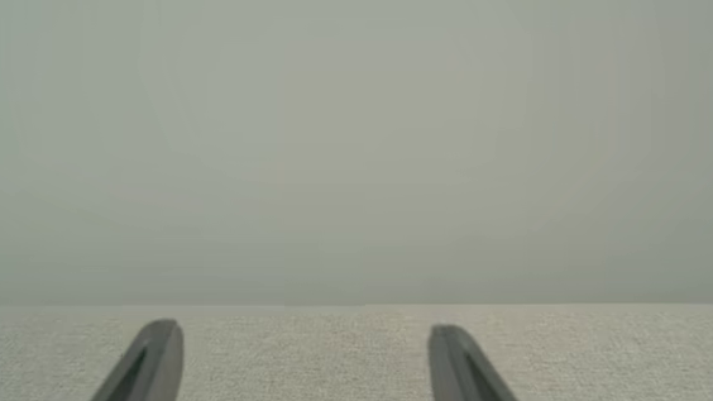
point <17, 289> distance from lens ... 74.3 centimeters
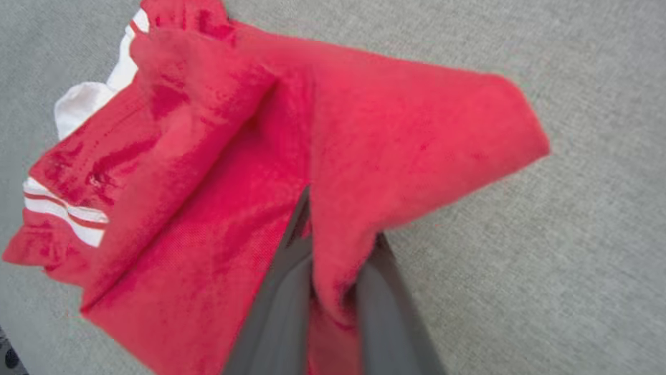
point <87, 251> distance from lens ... 18.0 centimeters
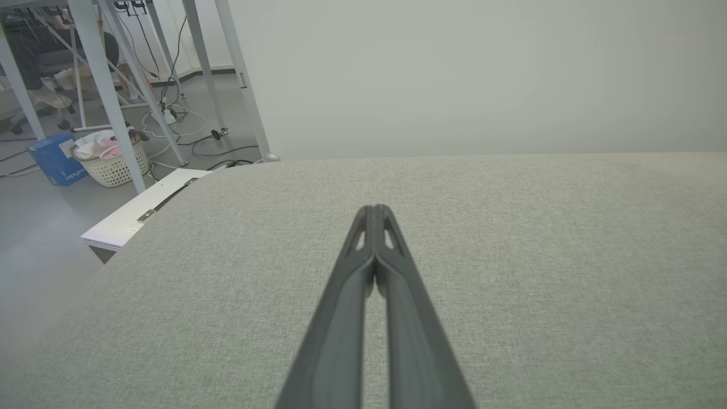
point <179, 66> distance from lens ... 257.3 centimeters
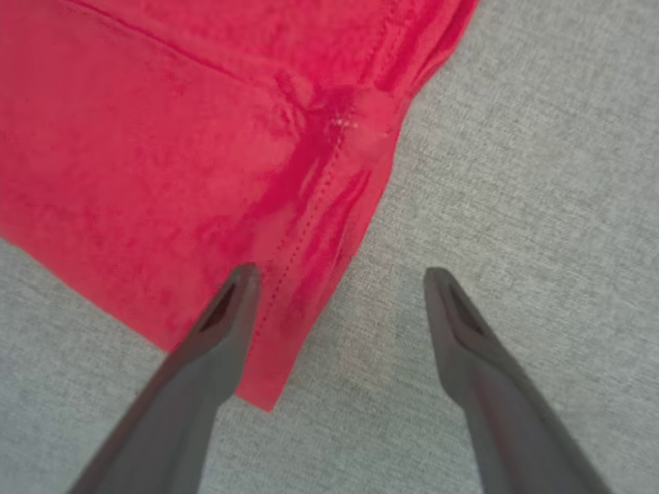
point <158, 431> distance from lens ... 6.4 centimeters
